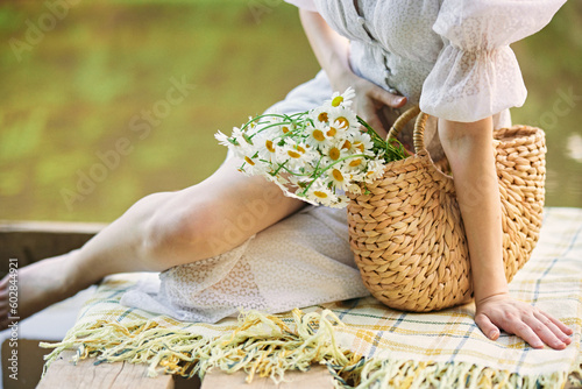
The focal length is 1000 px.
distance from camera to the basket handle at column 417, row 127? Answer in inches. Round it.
About 67 inches.
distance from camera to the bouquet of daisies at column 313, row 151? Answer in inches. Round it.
About 61 inches.
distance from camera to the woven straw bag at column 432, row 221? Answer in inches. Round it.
About 66 inches.
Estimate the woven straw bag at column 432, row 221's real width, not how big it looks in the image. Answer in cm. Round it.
About 37 centimeters.
